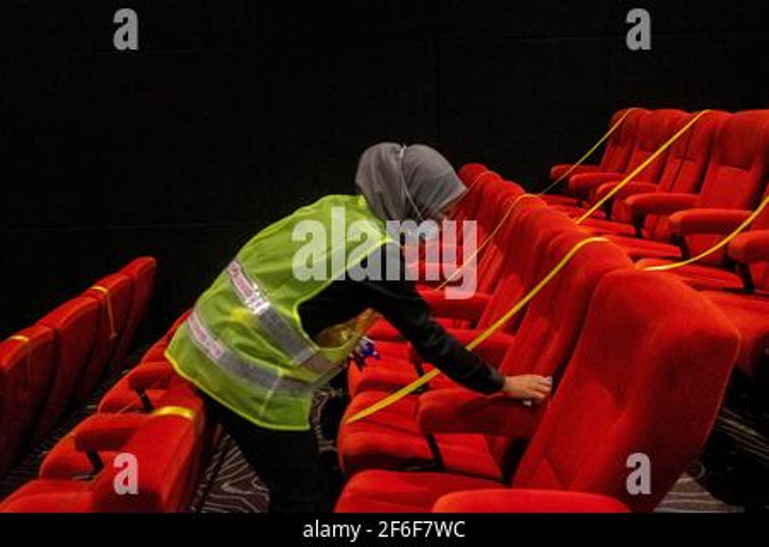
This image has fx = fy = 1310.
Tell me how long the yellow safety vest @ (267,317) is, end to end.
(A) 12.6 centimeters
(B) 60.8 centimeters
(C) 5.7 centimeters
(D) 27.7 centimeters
(B) 60.8 centimeters
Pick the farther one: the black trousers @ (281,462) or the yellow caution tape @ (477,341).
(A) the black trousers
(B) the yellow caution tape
(B) the yellow caution tape
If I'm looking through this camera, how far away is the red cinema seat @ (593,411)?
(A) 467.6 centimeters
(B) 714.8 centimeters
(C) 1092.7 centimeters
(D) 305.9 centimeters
(D) 305.9 centimeters
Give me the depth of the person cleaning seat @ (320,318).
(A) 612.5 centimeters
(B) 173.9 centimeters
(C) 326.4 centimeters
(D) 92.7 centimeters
(C) 326.4 centimeters
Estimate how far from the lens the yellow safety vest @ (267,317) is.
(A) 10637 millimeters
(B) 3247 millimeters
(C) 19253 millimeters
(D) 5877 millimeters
(B) 3247 millimeters
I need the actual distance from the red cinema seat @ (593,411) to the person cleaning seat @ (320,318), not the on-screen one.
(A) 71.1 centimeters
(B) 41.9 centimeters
(A) 71.1 centimeters
